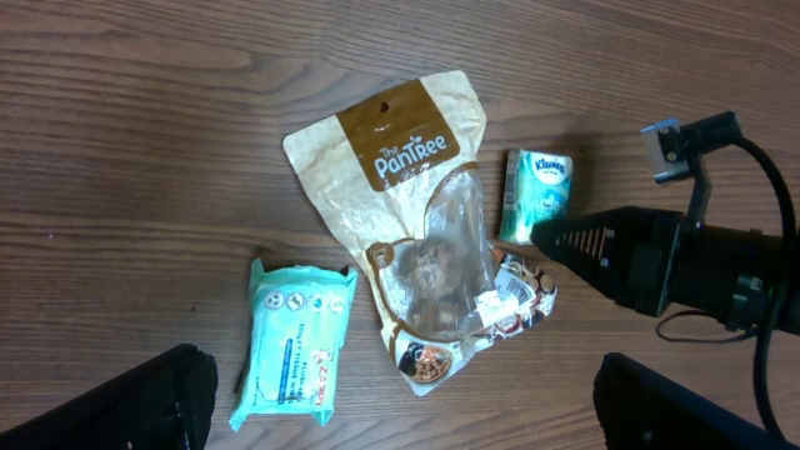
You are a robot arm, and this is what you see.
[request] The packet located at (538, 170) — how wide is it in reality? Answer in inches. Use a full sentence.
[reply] The packet located at (538, 170) has a width of 2.0in.
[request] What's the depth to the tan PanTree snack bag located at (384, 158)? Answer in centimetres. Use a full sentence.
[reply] Seen from the camera, the tan PanTree snack bag located at (384, 158) lies at a depth of 28.5cm.
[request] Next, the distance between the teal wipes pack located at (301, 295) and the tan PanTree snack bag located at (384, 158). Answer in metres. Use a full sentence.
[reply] Between the teal wipes pack located at (301, 295) and the tan PanTree snack bag located at (384, 158), the distance is 0.115m.
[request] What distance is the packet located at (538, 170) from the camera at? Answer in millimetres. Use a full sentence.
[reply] The packet located at (538, 170) has a depth from the camera of 323mm.
